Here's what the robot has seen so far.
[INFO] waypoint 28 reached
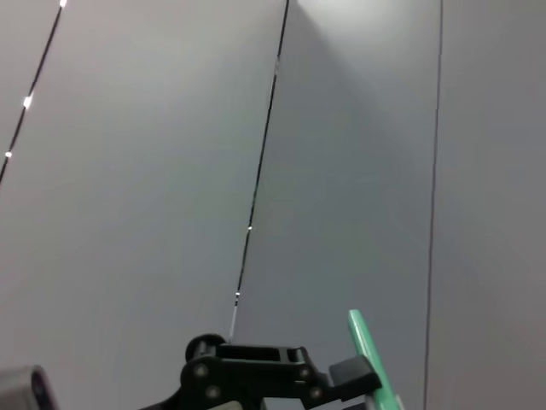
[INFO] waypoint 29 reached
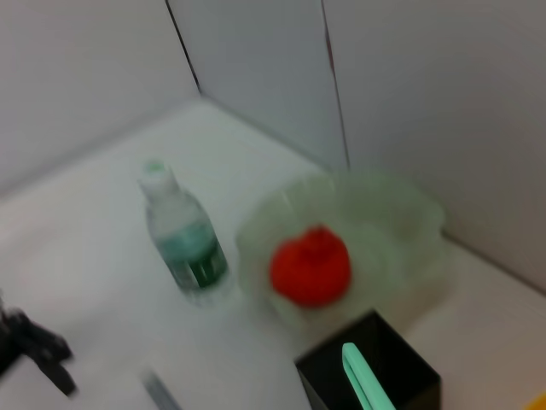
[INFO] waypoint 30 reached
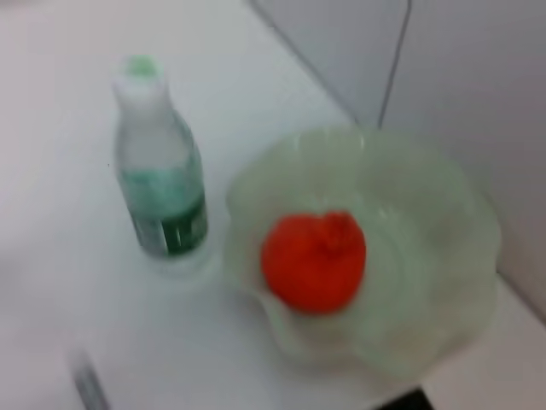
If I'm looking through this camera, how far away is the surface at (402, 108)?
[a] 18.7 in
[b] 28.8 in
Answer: [a]
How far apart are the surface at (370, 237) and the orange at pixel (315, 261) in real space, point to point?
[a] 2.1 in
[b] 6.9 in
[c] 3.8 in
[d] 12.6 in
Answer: [c]
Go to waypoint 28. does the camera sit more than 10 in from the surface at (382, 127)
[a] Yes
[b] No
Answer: [a]
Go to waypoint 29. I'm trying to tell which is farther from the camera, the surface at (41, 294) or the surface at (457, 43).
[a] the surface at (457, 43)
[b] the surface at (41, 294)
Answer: [b]
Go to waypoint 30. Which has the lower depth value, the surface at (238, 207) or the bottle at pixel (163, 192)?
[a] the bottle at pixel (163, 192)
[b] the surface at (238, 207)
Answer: [a]
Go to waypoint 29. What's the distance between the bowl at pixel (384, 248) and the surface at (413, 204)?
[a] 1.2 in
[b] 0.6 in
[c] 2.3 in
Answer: [c]
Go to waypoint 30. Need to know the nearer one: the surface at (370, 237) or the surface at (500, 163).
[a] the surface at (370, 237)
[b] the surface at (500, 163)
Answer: [b]
